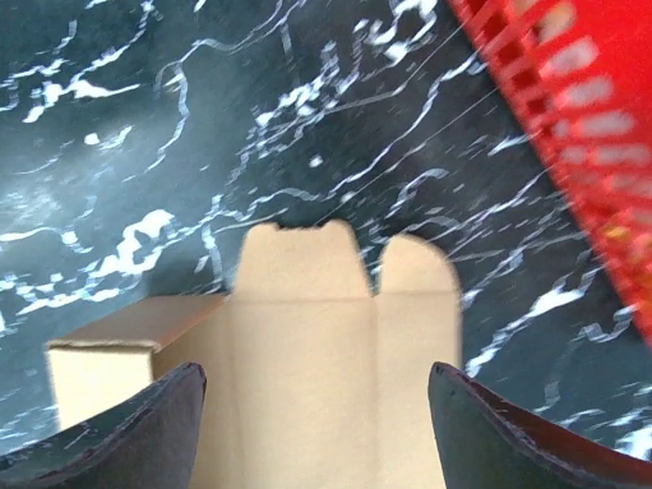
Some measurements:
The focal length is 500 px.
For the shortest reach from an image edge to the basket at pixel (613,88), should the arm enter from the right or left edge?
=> right
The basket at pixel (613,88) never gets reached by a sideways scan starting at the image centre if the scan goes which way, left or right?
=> left
